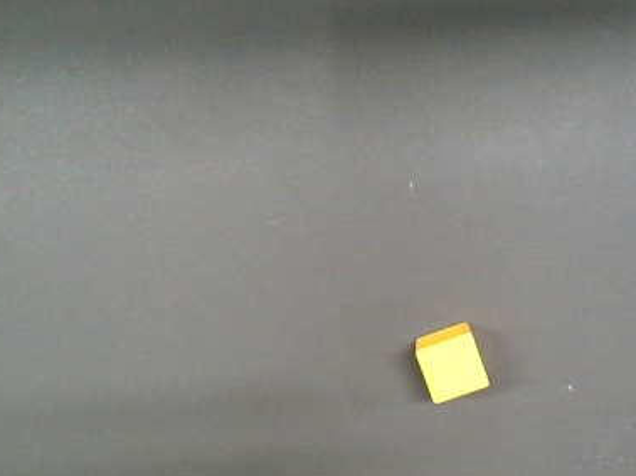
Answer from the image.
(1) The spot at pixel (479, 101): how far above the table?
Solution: 0 mm
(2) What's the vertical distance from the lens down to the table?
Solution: 589 mm
